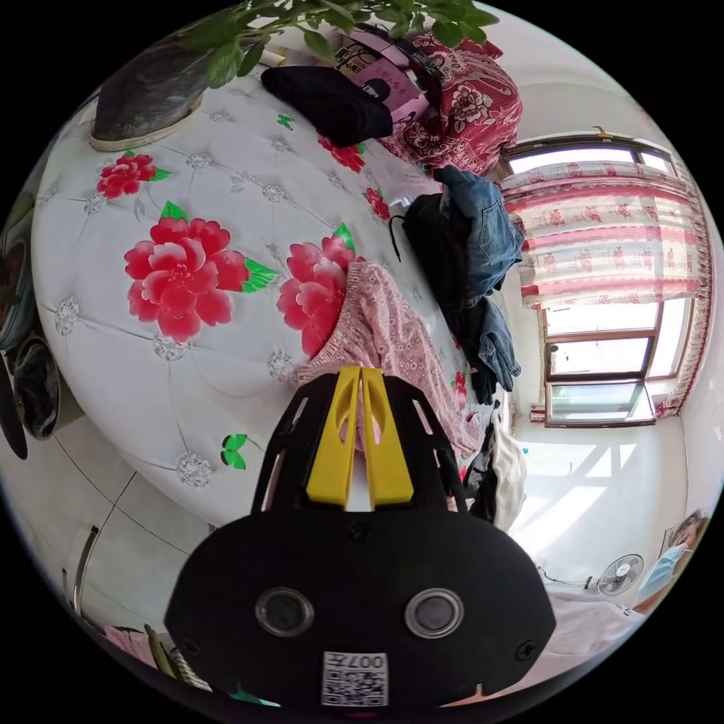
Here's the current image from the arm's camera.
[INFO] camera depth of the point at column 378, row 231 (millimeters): 358
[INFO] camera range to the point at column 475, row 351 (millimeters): 624
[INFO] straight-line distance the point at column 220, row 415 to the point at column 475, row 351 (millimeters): 676
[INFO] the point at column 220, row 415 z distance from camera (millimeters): 166
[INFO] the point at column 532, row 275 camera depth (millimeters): 1251
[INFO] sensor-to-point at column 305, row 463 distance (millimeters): 68
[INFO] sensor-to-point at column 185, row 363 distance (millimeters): 144
